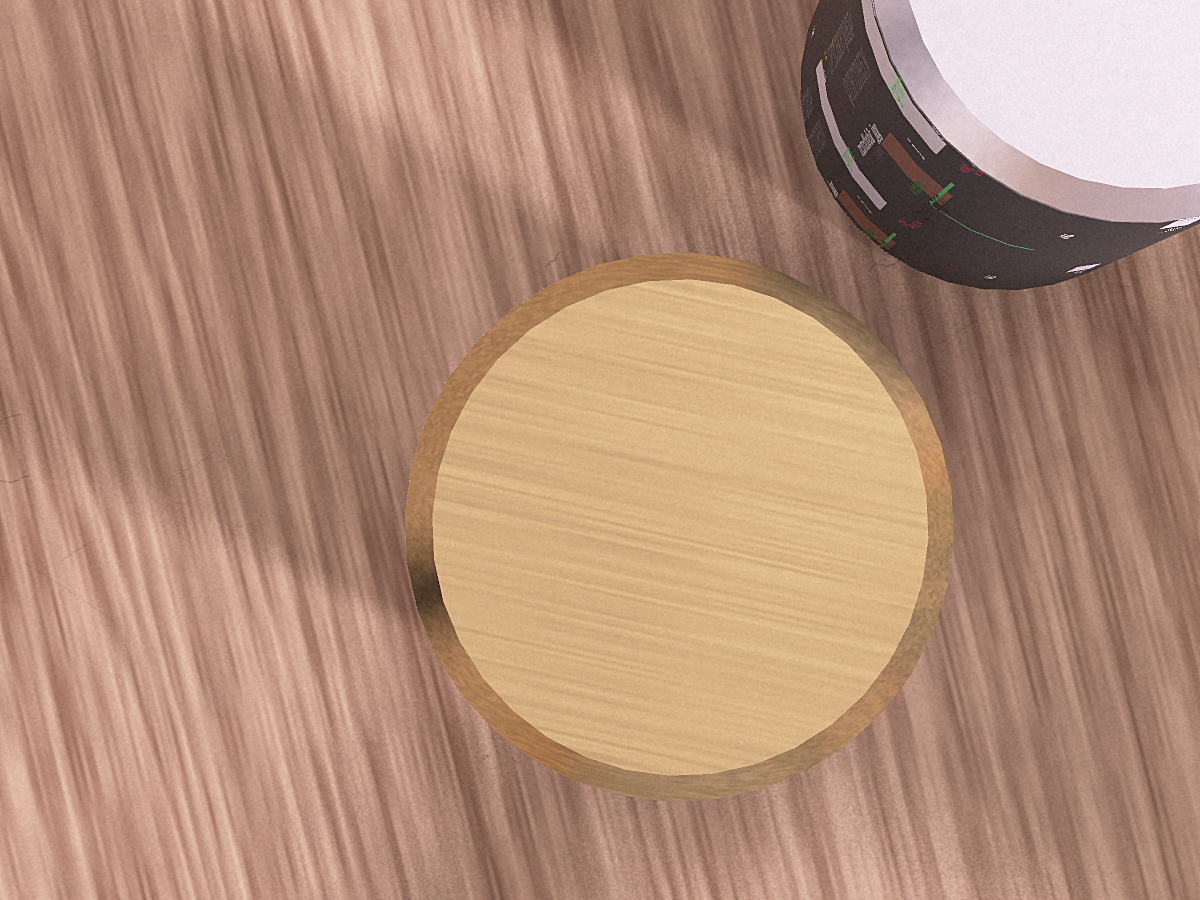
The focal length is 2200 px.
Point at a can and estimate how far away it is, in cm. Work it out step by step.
Pixel: (679, 527)
Opposite edges: (620, 260), (738, 793)
Size in pixels = sqrt((738 - 620)**2 + (793 - 260)**2) = 546 px
Actual size ~ 7.3 cm
Distance = focal length * actual size / size in pixels = 2200 * 7.3 / 546 = 29.4 cm
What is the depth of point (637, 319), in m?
0.293
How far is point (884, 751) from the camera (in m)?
0.401
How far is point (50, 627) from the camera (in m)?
0.402
